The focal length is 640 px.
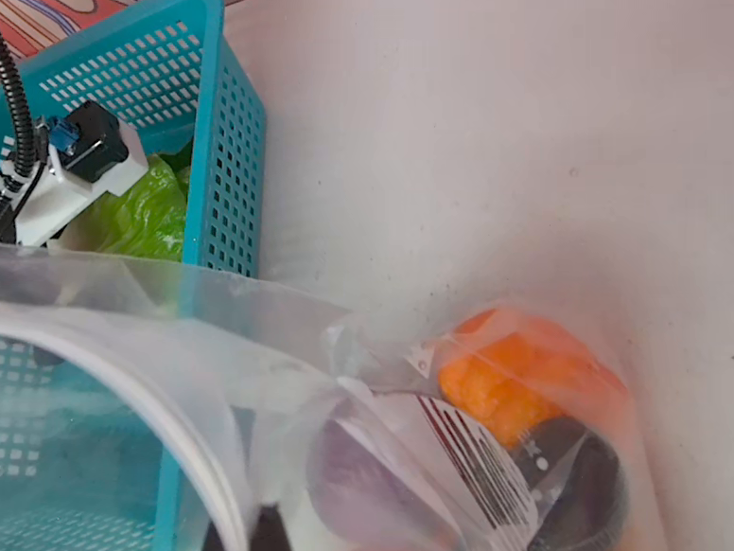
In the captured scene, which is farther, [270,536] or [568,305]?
[568,305]

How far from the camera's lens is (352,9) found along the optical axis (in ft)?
1.53

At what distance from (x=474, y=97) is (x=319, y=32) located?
14.3cm

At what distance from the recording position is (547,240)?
36.7cm

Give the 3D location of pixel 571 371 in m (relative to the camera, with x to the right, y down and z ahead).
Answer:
(0.079, 0.034, 0.285)

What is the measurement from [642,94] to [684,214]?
2.56 inches

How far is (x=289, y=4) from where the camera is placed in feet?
1.63

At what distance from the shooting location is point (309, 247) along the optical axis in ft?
1.42

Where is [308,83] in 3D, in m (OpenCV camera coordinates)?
(-0.046, -0.137, 0.468)

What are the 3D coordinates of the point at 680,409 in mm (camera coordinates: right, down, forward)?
(135, 52, 326)

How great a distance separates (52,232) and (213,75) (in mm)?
134

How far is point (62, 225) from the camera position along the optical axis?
1.182 feet

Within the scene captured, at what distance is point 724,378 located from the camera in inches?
12.66

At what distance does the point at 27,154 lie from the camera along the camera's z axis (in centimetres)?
33.4

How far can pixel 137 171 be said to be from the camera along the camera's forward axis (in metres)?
0.35

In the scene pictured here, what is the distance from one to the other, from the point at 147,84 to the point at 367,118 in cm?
18.5

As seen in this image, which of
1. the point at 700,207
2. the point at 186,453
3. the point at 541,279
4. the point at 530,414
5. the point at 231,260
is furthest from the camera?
the point at 231,260

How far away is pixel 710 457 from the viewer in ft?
1.04

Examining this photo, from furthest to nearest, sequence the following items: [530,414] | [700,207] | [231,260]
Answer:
1. [231,260]
2. [700,207]
3. [530,414]

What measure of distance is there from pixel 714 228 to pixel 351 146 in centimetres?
20.9

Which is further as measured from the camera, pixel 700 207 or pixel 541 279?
pixel 541 279

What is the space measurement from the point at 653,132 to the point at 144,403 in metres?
0.33

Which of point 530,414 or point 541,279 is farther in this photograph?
point 541,279
